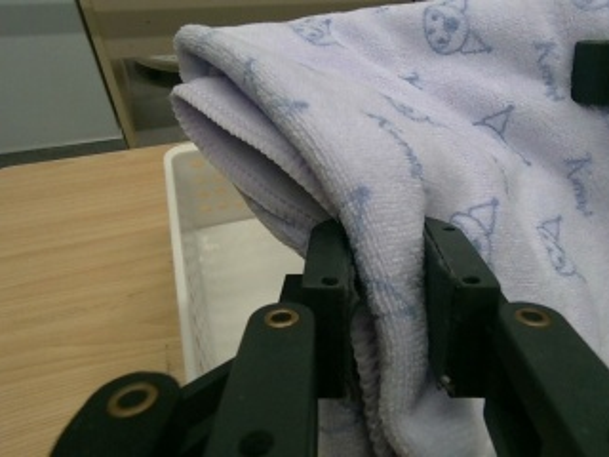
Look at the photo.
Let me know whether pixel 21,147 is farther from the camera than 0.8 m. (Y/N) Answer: Y
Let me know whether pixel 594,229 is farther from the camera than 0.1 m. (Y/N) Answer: Y
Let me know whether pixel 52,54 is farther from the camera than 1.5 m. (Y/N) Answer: N
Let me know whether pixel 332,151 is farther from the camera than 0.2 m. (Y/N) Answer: N
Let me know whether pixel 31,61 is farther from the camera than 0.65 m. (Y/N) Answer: Y
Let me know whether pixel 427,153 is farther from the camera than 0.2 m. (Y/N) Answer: N
